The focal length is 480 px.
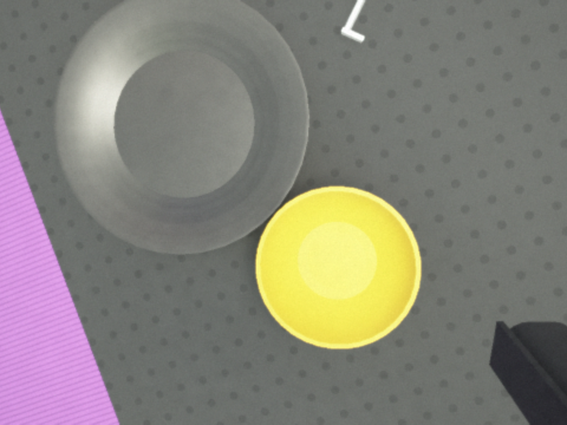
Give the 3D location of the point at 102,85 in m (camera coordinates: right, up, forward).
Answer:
(-0.153, 0.107, 0.402)

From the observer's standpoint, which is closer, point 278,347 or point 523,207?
point 523,207

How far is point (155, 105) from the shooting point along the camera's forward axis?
0.403 metres

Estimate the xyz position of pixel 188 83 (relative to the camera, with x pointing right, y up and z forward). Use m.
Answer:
(-0.079, 0.107, 0.398)

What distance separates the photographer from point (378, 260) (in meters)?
0.387

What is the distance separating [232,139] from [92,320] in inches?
8.01

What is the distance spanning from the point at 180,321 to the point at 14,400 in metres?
1.299

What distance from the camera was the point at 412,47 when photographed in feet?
1.246

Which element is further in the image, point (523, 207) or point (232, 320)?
point (232, 320)

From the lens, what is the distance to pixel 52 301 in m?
1.371

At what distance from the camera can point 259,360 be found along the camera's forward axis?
1.340ft

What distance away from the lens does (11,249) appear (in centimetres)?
137.8

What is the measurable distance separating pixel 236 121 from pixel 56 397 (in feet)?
4.337

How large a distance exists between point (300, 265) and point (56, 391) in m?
1.290

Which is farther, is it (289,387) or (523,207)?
(289,387)

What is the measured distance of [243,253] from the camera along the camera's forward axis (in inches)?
15.94

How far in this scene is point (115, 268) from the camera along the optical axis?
41.9 centimetres
